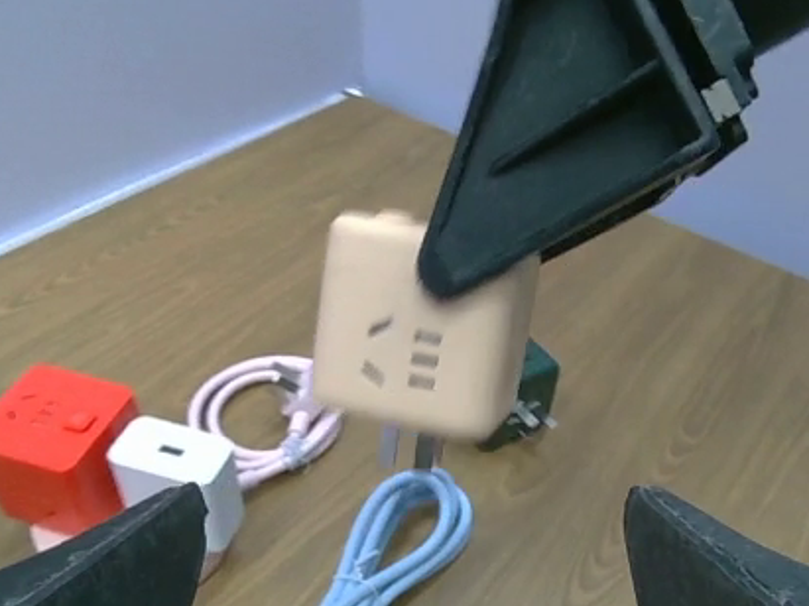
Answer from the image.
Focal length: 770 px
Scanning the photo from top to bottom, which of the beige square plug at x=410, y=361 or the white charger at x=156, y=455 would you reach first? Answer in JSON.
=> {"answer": "the beige square plug"}
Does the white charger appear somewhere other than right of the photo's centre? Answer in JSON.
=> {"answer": "yes"}
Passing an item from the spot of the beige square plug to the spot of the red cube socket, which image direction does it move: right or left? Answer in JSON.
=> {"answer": "left"}
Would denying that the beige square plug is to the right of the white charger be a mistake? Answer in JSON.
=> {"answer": "yes"}
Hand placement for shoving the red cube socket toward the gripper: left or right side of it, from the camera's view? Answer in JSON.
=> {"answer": "left"}
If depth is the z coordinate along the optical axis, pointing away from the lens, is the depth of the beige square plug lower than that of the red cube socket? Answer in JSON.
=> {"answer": "yes"}
